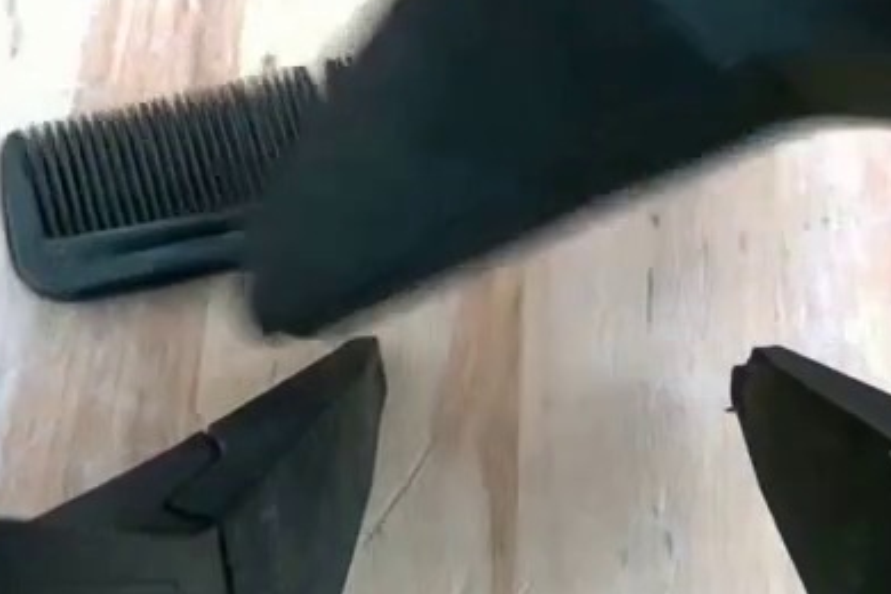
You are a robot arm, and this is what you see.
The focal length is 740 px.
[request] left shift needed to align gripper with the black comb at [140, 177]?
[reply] Yep.
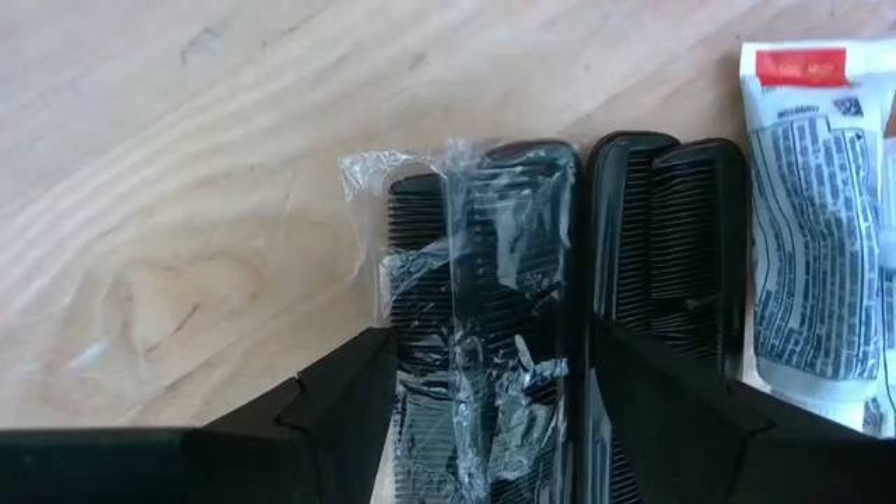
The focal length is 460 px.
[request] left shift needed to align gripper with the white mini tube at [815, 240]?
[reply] Nope.
